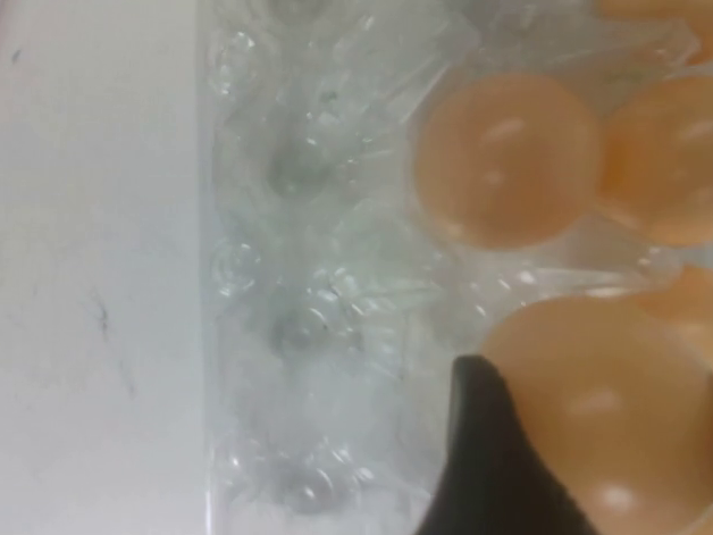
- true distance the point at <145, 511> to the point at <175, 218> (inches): 3.6
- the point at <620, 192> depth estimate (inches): 7.1
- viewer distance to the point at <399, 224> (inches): 8.0
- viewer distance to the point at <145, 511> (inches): 8.3
